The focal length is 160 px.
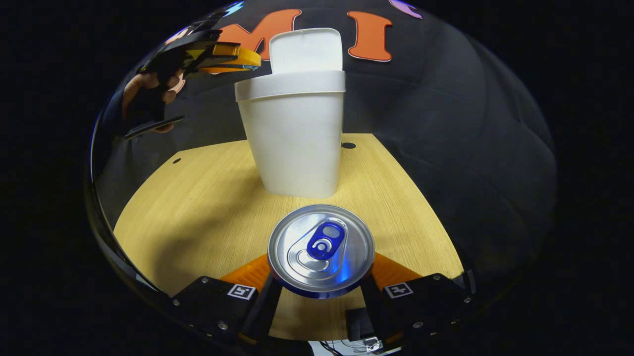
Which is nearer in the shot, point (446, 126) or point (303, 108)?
point (303, 108)

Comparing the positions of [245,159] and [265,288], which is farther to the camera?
[245,159]

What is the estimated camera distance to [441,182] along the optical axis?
1.620 feet

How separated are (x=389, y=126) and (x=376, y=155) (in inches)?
8.54

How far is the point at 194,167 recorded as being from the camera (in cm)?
48.7

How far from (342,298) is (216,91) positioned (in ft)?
2.53

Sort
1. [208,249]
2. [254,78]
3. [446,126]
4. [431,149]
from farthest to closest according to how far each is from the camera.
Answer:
[431,149] → [446,126] → [208,249] → [254,78]

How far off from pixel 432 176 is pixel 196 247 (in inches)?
30.86

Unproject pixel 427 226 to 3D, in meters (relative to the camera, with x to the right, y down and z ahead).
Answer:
(0.213, 0.098, 0.245)

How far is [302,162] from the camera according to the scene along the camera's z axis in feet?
0.88

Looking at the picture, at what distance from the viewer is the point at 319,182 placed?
11.88 inches

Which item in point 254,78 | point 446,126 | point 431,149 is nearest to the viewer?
point 254,78

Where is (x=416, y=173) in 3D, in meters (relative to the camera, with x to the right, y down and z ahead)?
(0.414, -0.039, 0.571)

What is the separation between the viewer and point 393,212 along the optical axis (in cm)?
28.3

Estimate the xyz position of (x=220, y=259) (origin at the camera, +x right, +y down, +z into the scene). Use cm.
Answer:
(-17.2, 15.6, 20.9)

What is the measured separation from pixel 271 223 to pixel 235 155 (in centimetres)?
38.3

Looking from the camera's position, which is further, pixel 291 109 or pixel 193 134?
pixel 193 134

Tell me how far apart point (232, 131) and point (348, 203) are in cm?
61.3

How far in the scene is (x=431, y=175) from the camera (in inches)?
20.56

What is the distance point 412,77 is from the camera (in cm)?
37.0

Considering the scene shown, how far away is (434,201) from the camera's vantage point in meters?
0.55

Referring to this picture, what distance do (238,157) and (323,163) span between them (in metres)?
0.38

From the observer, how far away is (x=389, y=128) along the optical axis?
0.56 meters
